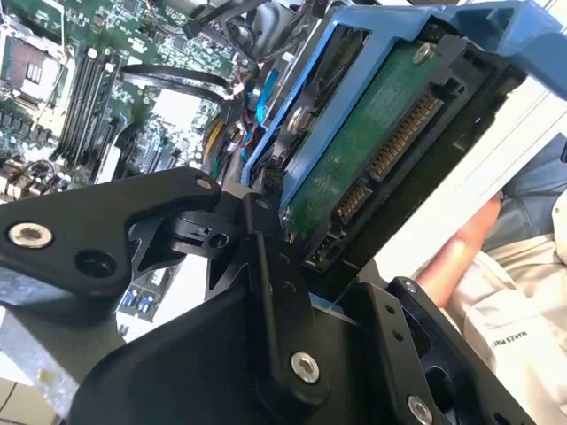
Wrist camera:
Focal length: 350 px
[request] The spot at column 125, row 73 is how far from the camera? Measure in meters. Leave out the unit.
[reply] 0.25
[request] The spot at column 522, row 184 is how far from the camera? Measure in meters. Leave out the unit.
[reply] 0.75
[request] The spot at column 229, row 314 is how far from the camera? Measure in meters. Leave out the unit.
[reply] 0.08
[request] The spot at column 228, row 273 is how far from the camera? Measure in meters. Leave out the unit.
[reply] 0.10
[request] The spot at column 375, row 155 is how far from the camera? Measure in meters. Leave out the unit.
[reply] 0.10
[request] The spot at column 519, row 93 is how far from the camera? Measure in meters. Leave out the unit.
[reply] 0.43
